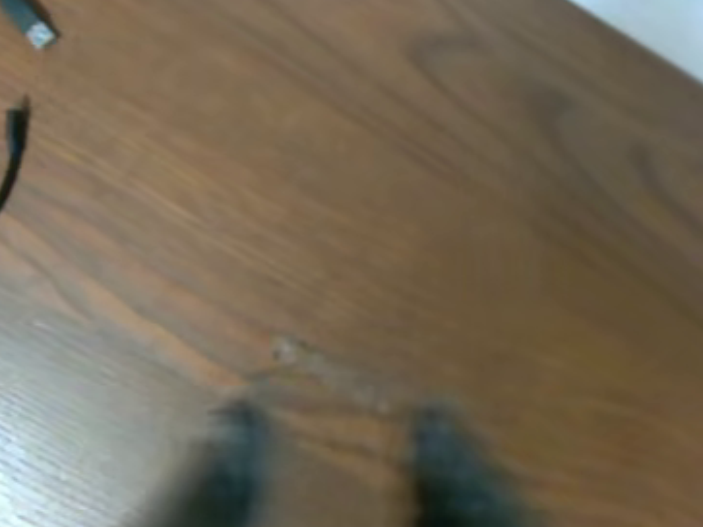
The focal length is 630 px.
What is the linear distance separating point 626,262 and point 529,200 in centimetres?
7.9

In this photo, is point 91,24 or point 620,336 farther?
point 620,336

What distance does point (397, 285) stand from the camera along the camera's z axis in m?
0.403

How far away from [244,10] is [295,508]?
31.4 cm

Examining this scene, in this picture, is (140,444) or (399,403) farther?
(399,403)

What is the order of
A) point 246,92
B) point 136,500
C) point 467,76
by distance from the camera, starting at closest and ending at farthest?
point 136,500 < point 246,92 < point 467,76

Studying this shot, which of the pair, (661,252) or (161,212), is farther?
(661,252)

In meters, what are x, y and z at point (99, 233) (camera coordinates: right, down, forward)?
(-0.152, -0.018, 0.373)

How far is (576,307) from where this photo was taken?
423 mm

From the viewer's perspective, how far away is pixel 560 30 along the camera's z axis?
43.9cm

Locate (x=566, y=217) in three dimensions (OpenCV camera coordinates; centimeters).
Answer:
(14.4, -3.1, 42.8)

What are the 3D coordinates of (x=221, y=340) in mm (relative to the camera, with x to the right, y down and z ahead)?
(-79, 46, 381)

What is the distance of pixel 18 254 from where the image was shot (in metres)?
0.364

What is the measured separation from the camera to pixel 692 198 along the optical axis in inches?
17.55

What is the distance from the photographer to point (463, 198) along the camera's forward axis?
0.416 metres

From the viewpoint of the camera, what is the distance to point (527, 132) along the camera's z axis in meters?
0.428

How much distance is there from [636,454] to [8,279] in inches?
16.09

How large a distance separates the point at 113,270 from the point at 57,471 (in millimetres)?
119

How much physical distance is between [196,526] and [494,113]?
0.401 meters

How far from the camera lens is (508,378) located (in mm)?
411

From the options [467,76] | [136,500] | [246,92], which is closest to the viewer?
[136,500]

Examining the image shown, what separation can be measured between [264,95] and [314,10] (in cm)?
6.9

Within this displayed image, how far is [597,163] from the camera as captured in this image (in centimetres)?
43.5
